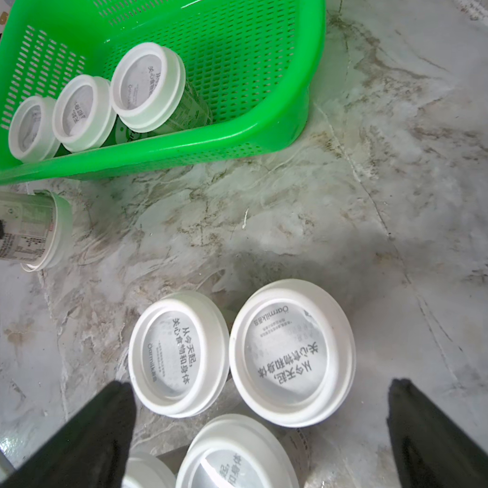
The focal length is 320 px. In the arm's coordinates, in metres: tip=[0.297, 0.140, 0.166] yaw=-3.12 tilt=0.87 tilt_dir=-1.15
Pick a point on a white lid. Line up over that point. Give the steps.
White lid: at (290, 336)
Going straight down, the gripper lands at: (325, 369)
Error right in the picture ≈ -0.021 m
Error up in the picture ≈ 0.014 m
Picture right, in the arm's axes = (cos(yaw), sin(yaw)) = (cos(-3.12), sin(-3.12)) = (-1.000, -0.022)
Picture up, in the arm's axes = (-sin(yaw), cos(yaw)) = (0.022, -1.000)
Move = error right × picture right + error up × picture up = -0.021 × (-1.000, -0.022) + 0.014 × (0.022, -1.000) = (0.021, -0.014) m
Target = tip + move = (0.297, 0.140) + (0.021, -0.014) = (0.318, 0.126) m
Length of the move = √(0.021² + (-0.014)²) = 0.025 m
Lined up before moving (within 0.02 m)? 0.025 ≥ 0.02, so no
